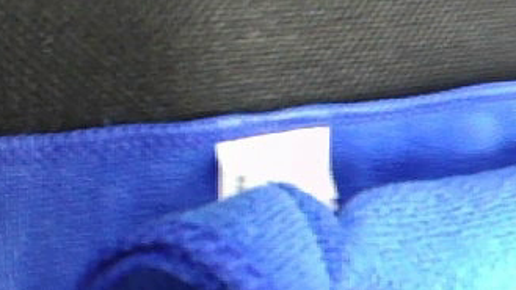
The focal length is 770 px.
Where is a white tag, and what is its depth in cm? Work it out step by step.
Pixel: (272, 165)
Edges: (217, 172), (332, 167)
Apparent size = sqrt((332 - 217)^2 + (172 - 167)^2) = 115 px
True size: about 2.6 cm
Distance from the camera = focal length * true size / apparent size = 770 * 2.6 / 115 = 17.4 cm
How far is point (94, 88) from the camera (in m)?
0.151
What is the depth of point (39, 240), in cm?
14.5
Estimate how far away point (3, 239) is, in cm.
14.3
